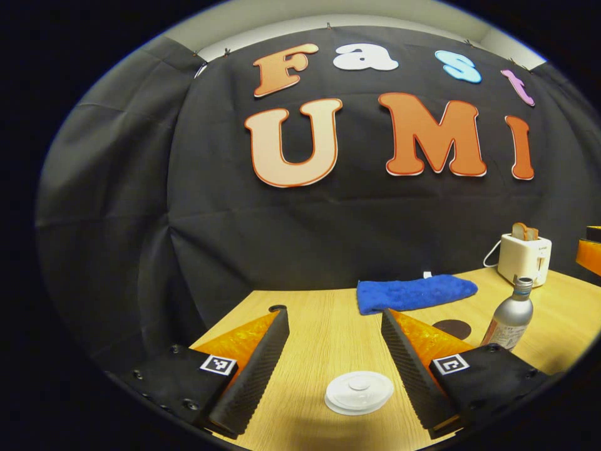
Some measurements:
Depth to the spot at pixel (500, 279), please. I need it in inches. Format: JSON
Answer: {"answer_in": 15.1}
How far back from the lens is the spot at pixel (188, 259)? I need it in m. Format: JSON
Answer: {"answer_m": 0.636}
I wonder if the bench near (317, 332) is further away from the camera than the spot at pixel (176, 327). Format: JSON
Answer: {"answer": false}
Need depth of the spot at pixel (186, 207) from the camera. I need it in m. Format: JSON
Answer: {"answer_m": 0.622}
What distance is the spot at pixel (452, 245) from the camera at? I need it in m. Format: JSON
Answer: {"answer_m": 0.508}
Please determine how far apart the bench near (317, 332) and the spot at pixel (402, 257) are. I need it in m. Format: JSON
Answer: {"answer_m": 0.367}
